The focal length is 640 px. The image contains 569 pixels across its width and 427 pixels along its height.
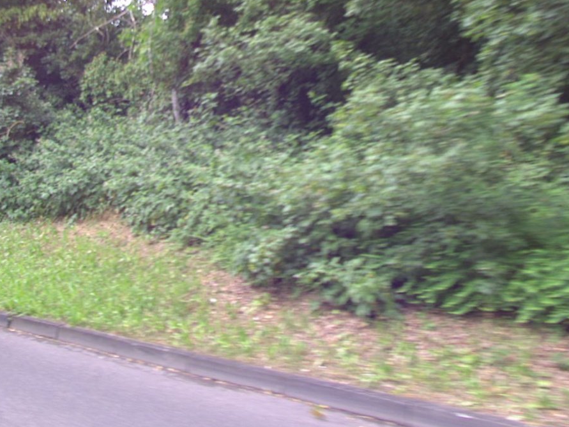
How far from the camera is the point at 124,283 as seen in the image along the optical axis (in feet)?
24.6

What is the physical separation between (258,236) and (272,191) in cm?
69

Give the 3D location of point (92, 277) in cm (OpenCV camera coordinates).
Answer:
(-249, 81, 802)

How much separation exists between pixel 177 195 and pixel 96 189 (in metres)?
3.04

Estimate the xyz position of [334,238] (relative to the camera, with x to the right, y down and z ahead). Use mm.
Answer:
(481, 237, 6494)

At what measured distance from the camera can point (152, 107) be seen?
534 inches

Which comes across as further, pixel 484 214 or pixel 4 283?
pixel 4 283

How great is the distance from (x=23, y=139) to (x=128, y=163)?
453 cm

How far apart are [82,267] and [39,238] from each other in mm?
2298

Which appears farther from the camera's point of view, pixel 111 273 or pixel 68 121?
pixel 68 121

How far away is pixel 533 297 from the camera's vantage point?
213 inches

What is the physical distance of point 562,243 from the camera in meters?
5.87

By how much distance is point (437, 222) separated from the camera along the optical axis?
243 inches

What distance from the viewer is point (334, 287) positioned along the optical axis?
643 centimetres

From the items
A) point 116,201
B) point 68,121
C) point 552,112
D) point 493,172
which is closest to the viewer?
point 552,112

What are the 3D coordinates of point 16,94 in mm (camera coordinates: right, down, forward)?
(-6257, -2692, 14151)

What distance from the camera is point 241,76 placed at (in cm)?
1104

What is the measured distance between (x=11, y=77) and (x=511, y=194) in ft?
37.7

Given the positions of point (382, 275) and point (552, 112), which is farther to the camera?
point (382, 275)

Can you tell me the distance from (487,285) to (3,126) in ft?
37.5

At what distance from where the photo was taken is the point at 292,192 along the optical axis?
22.1 feet

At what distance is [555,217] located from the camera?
5.86 meters

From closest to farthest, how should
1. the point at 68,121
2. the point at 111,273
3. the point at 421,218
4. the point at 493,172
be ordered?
the point at 493,172 → the point at 421,218 → the point at 111,273 → the point at 68,121
